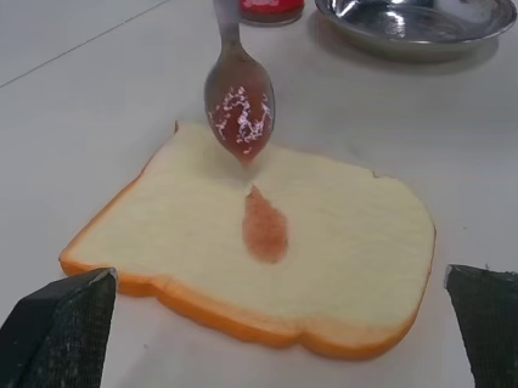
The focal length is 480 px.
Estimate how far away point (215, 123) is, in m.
0.206
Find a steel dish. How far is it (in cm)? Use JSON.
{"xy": [415, 10], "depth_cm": 37.9}
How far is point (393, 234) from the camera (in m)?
0.196
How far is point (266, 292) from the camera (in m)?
0.177
